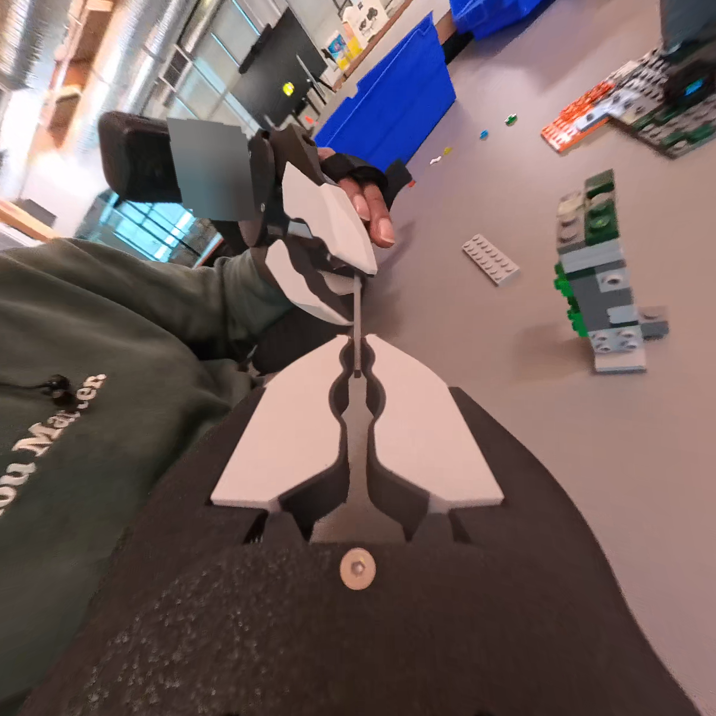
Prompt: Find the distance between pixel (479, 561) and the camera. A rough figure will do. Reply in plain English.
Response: Maybe 5 centimetres.

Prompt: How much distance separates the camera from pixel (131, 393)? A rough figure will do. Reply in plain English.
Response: Around 27 centimetres.

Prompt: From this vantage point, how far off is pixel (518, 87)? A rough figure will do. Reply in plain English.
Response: I'd estimate 34 centimetres.

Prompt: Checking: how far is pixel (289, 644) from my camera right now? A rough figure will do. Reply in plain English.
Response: Roughly 4 centimetres.

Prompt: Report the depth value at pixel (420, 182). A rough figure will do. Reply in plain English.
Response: About 39 centimetres from the camera.

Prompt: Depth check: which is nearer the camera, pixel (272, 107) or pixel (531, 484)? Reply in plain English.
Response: Pixel (531, 484) is nearer.

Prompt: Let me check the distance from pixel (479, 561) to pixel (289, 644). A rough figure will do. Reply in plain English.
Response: approx 3 centimetres

